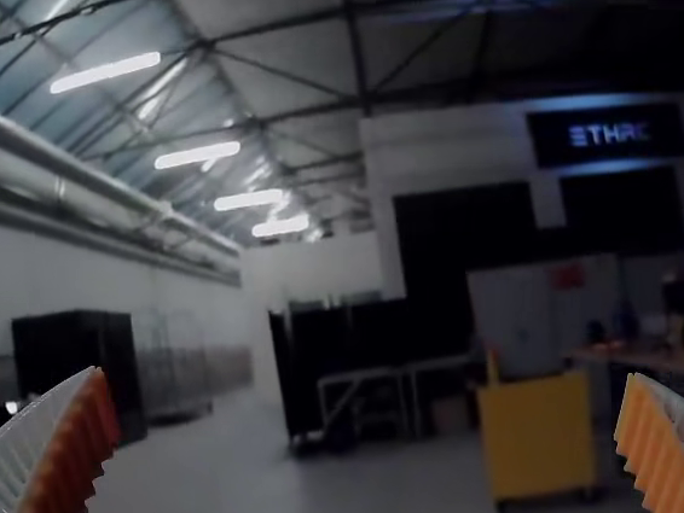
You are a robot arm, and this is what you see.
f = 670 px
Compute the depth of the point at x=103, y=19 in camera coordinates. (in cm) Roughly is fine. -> 438
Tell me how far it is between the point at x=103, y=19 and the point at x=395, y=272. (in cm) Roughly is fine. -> 374
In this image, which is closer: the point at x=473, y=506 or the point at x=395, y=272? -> point at x=473, y=506
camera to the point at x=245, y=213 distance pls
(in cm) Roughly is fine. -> 858
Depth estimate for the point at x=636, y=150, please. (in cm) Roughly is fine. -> 586
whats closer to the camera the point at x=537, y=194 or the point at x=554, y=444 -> point at x=554, y=444
